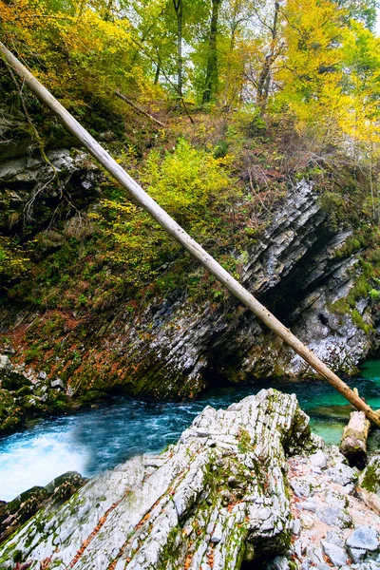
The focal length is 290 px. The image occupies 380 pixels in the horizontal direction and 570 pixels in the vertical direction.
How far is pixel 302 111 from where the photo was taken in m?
11.4

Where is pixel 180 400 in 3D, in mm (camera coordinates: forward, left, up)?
(7750, 269, -3115)

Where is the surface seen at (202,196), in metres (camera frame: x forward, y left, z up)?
(8.67, -0.39, 2.68)

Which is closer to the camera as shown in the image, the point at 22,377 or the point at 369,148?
the point at 22,377

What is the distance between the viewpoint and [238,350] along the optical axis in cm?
932

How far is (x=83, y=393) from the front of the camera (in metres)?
7.12

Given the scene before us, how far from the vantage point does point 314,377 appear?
10078mm

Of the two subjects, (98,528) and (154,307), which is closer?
(98,528)

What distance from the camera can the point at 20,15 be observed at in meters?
6.95

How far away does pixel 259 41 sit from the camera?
39.3ft

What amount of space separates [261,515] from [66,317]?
22.1 feet

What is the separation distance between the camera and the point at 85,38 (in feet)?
28.2

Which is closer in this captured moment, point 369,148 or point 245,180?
point 245,180

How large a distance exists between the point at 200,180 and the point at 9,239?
5.85 m

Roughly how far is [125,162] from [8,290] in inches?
220

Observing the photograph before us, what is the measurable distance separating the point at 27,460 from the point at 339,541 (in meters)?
5.04

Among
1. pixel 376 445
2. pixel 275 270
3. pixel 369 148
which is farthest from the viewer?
pixel 369 148

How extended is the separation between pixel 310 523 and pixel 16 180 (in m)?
10.2

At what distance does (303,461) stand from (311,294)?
788 centimetres

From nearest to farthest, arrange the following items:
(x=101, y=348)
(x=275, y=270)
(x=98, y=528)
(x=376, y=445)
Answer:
(x=98, y=528)
(x=376, y=445)
(x=101, y=348)
(x=275, y=270)

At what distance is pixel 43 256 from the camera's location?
29.5ft

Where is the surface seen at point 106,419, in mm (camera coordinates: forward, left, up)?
(6684, 1935, -3129)

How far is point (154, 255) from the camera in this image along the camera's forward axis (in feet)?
28.4
